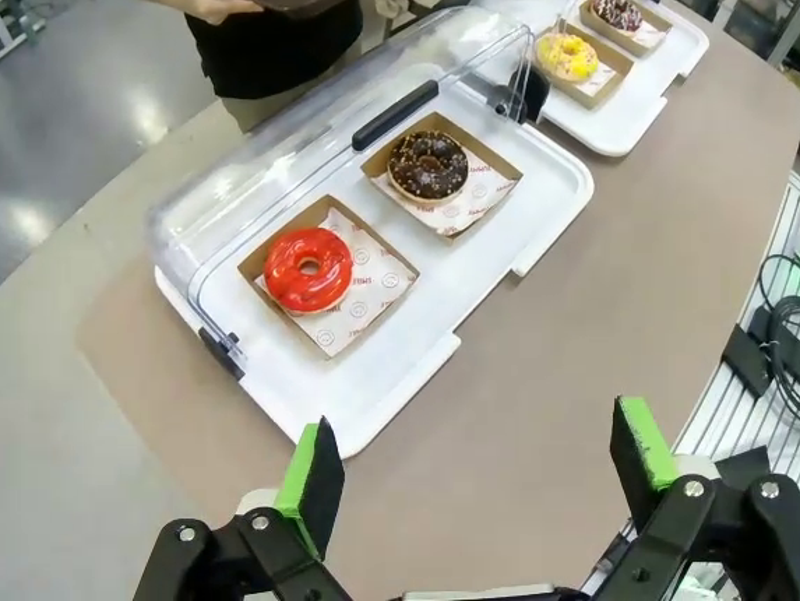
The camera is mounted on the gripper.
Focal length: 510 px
need width of the chocolate donut near 429,165
(Unit: cm) Number only.
=> 9.3
Depth comparison between the red donut near 309,269 and the dark sprinkled donut near 620,13: which is farther?
=> dark sprinkled donut
For my depth test, please say which of the chocolate donut near 429,165 and the yellow donut near 567,56 is the farther object.
=> yellow donut
dist the red donut near 309,269 to the yellow donut near 567,56 in cm? Number only.
=> 47.4
